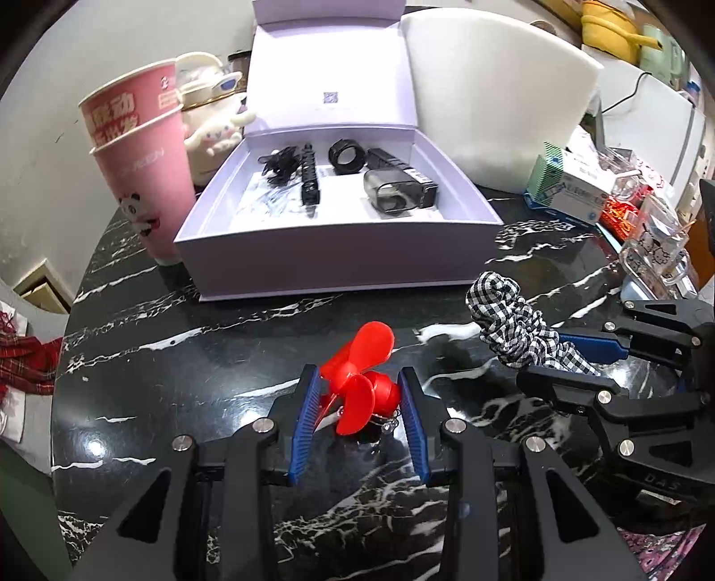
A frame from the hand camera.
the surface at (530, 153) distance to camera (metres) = 0.268
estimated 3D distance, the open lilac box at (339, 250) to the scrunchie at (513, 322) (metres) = 0.109
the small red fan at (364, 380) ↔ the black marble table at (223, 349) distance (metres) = 0.111
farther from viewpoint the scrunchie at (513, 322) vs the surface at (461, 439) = scrunchie at (513, 322)
